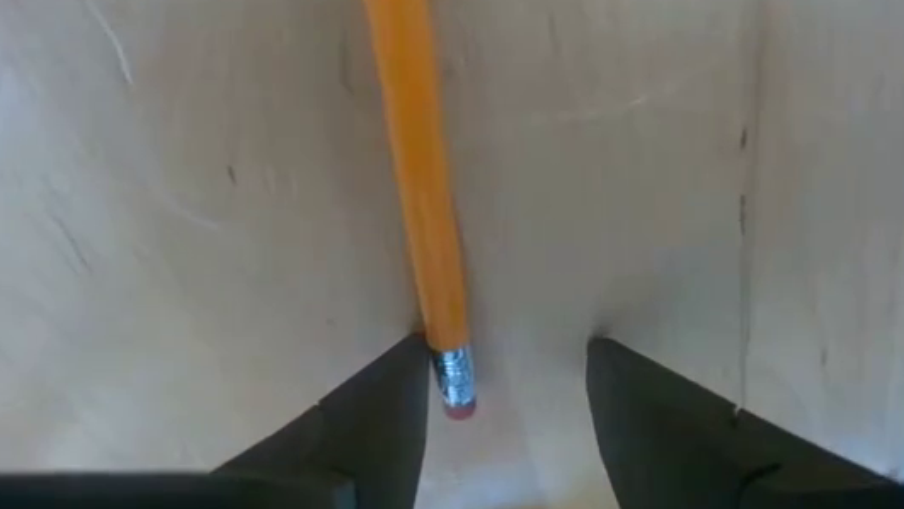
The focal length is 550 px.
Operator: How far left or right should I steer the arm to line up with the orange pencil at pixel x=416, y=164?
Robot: Left: 0.7 inches
